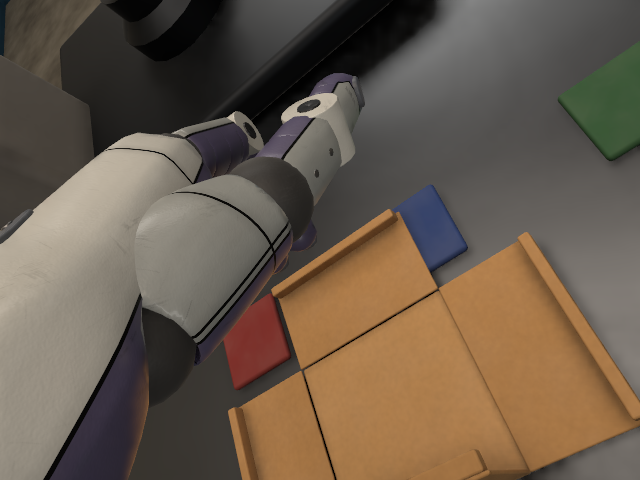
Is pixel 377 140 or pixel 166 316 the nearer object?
pixel 166 316

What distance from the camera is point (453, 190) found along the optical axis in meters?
0.511

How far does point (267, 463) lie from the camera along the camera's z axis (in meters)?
0.519

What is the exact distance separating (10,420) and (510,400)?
40.3 centimetres

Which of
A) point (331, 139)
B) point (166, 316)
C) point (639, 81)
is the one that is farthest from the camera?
point (639, 81)

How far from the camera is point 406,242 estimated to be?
508 millimetres

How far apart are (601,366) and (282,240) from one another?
0.337 meters

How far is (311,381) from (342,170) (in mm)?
230

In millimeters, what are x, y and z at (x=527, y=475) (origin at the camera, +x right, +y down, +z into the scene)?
(153, 174, 398)

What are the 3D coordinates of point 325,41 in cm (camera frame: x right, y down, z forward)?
(0.7, -23.7, 64.5)

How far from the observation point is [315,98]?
153 mm

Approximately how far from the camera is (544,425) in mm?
393

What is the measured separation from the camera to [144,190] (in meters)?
0.111

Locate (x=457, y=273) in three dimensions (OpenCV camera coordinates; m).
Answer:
(0.123, 0.030, 0.481)

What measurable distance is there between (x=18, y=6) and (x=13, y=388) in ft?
16.873

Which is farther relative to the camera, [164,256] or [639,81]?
[639,81]

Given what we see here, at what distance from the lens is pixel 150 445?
632 millimetres

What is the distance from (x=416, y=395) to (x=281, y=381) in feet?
0.509

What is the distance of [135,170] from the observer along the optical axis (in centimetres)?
11.5

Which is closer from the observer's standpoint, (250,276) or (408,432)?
(250,276)

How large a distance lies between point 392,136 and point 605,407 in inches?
12.79

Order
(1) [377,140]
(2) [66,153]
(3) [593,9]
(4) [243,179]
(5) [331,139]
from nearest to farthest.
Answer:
(4) [243,179]
(5) [331,139]
(3) [593,9]
(1) [377,140]
(2) [66,153]

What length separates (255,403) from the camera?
551 millimetres
